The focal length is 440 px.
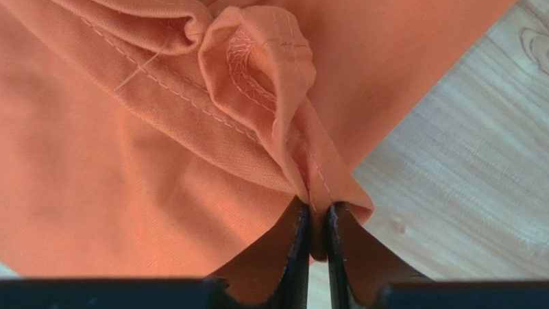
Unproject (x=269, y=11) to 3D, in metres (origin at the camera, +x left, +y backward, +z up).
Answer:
(0.001, -0.135, 0.044)

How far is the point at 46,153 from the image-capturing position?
0.180 meters

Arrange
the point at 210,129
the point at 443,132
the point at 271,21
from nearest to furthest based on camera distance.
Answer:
the point at 271,21 → the point at 210,129 → the point at 443,132

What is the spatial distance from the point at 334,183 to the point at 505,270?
0.395 ft

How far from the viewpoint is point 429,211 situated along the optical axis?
0.641 ft

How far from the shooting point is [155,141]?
0.558ft

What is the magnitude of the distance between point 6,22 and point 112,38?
40 mm

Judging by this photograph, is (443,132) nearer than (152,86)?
No

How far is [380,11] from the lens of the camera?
0.512 feet

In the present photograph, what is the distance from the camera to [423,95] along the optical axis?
6.59 inches

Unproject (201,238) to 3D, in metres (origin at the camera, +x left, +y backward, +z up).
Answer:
(0.028, -0.176, -0.033)

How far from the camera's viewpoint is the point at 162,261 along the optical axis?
18.4 centimetres

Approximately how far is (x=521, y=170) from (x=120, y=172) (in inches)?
6.59

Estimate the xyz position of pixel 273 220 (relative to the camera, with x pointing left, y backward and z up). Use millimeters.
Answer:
(0, -167, -25)

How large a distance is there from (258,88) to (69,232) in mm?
103

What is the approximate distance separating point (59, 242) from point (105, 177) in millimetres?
37

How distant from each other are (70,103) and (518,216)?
0.638 ft

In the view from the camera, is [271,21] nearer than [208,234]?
Yes

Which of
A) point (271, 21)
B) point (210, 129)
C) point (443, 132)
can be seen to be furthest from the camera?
point (443, 132)

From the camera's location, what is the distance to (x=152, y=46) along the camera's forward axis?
0.506ft

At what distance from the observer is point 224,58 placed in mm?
145

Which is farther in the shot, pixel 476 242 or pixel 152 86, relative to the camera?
pixel 476 242

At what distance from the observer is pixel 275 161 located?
15.8cm
